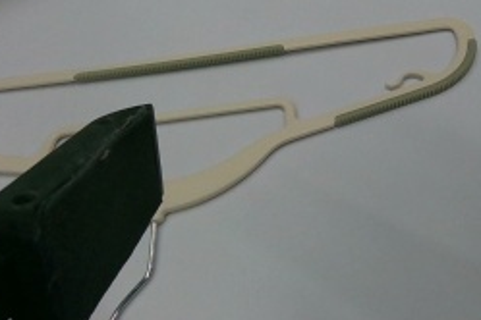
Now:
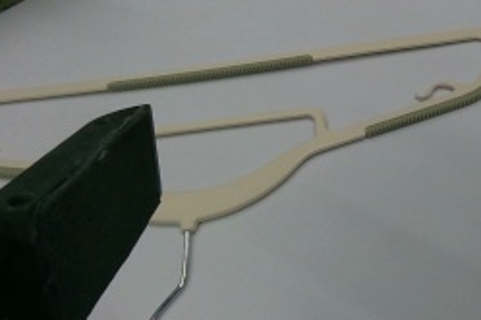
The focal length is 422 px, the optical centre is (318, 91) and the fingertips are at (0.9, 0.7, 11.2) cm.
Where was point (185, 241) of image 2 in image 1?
[151, 232]
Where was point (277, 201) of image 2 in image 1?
[246, 191]
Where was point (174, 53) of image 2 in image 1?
[145, 43]
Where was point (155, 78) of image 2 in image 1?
[125, 68]
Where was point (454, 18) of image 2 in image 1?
[426, 8]
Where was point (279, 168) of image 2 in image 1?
[247, 158]
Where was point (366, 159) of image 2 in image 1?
[337, 148]
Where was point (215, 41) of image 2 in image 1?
[186, 31]
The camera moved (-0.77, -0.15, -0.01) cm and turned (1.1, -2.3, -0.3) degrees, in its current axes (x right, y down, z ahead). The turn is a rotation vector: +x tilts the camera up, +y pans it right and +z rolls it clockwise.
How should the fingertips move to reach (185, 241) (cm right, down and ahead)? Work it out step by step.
Match in image 1: (151, 232)
Lens distortion: small
Corrected for the turn = (151, 232) rotated by (-1.1, 2.3, 0.3) degrees = (169, 238)
Disparity in x = 169 - 185 = -16 px
Pixels from centre = 169 - 318 = -149 px
Depth = (focal length * move right - pixels from centre * move ahead) / disparity = (422 * (-0.77) - (-149) * (-0.01)) / (-16) = (-324.94 - 1.49) / (-16) = -326.43 / (-16) = 20.4 cm
Right of the camera = (x - centre x) * depth / focal length = (185 - 318) * 20.4 / 422 = -6.4 cm
Down from the camera = (y - centre y) * depth / focal length = (241 - 91) * 20.4 / 422 = 7.3 cm
Offset = (right, down, depth) - fingertips = (-6.4, 7.3, 20.4) - (0.9, 0.7, 11.2) = (-7.3, 6.6, 9.2) cm
Between the fingers? no
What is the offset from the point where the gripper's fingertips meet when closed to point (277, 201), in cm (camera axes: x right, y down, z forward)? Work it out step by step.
Match in image 1: (246, 191)
Lens distortion: small
Corrected for the turn = (246, 191) rotated by (-1.1, 2.3, 0.3) degrees = (262, 199)
Disparity in x = 262 - 277 = -15 px
Pixels from centre = 262 - 318 = -56 px
Depth = (focal length * move right - pixels from centre * move ahead) / disparity = (422 * (-0.77) - (-56) * (-0.01)) / (-15) = (-324.94 - 0.56) / (-15) = -325.5 / (-15) = 21.7 cm
Right of the camera = (x - centre x) * depth / focal length = (277 - 318) * 21.7 / 422 = -2.1 cm
Down from the camera = (y - centre y) * depth / focal length = (201 - 91) * 21.7 / 422 = 5.7 cm
Offset = (right, down, depth) - fingertips = (-2.1, 5.7, 21.7) - (0.9, 0.7, 11.2) = (-3.0, 5.0, 10.5) cm
Between the fingers? no
